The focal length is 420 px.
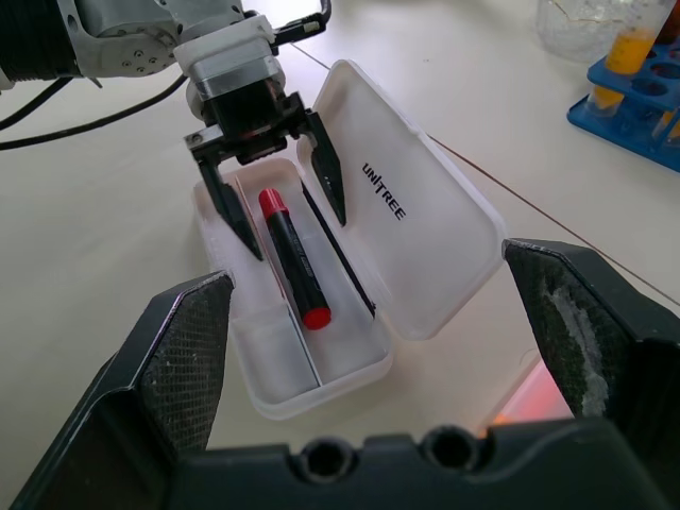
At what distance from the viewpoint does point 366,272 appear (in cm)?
26.4

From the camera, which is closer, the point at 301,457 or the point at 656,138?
the point at 301,457

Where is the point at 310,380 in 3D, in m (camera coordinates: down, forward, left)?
(0.072, 0.238, 0.014)

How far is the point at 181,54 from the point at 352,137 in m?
0.113

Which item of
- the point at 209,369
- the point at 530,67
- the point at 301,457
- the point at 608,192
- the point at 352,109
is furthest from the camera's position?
the point at 530,67

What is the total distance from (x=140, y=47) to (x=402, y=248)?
187 mm

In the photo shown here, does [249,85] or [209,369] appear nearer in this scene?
[209,369]

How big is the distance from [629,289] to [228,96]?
209 millimetres

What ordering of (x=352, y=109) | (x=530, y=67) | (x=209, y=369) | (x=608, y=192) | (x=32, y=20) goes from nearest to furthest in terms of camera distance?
1. (x=209, y=369)
2. (x=32, y=20)
3. (x=352, y=109)
4. (x=608, y=192)
5. (x=530, y=67)

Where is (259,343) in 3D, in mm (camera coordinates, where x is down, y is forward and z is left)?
(53, 251, 45)

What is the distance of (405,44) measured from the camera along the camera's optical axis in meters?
0.508

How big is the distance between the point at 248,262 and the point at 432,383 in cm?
14.3

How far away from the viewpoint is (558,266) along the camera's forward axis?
0.077 meters

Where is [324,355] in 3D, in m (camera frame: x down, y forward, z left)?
(0.060, 0.249, 0.006)

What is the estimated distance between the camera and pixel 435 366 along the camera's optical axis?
0.248 metres

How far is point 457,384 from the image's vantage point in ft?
0.789

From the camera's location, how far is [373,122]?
0.260 m

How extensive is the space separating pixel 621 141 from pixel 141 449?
46.4 centimetres

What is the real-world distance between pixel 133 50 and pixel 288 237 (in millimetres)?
142

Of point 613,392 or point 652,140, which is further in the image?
point 652,140

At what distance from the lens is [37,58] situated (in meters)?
0.223

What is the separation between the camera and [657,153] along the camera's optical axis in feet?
1.240

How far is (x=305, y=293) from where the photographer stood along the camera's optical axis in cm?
25.9
